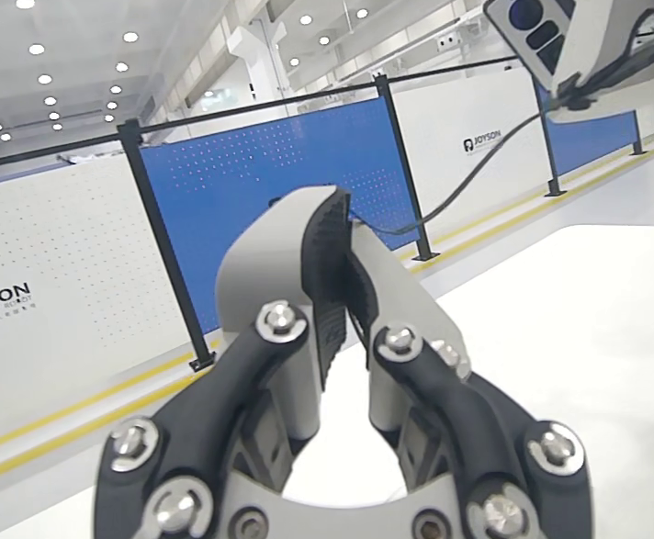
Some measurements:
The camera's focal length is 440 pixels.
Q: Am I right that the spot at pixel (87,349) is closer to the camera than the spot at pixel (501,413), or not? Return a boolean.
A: False
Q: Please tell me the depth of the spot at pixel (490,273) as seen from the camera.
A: 0.64 m.
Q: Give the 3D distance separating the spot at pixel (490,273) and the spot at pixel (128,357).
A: 1.83 m.
